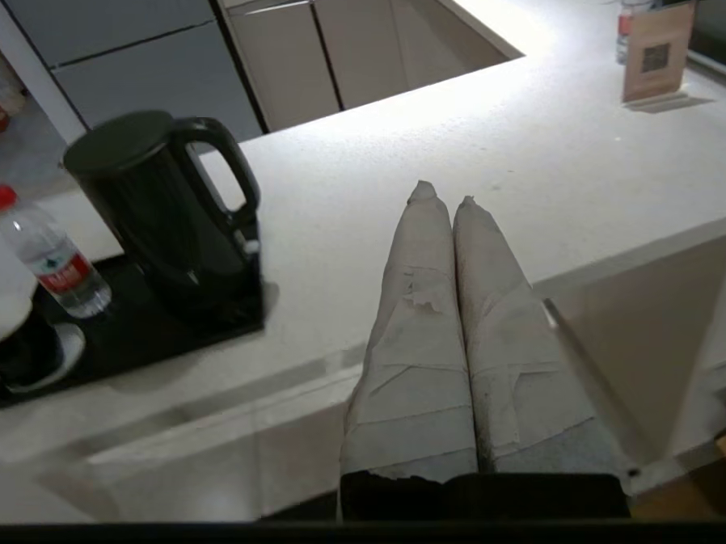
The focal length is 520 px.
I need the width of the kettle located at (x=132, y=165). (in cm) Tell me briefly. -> 18.4 centimeters, roughly.
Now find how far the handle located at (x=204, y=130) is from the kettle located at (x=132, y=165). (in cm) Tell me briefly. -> roughly 8.5 centimeters
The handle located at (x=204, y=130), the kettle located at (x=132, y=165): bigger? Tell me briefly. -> In real life, the kettle.
